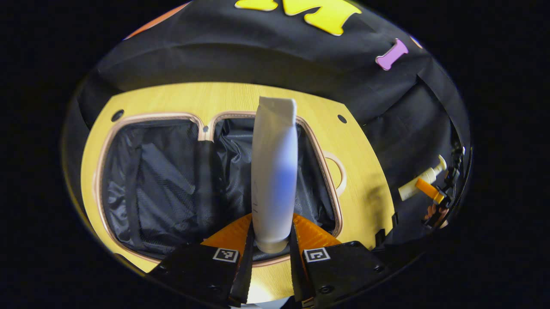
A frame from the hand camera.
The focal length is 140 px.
### Depth comparison between the point at (181, 92) and the point at (191, 221): which is farther?
the point at (181, 92)

### the depth at the point at (209, 168)? No need to be exact.
approx. 177 mm

### How long would a straight line from the point at (299, 256) to the point at (267, 189) be? No need to be exact.
approx. 56 mm

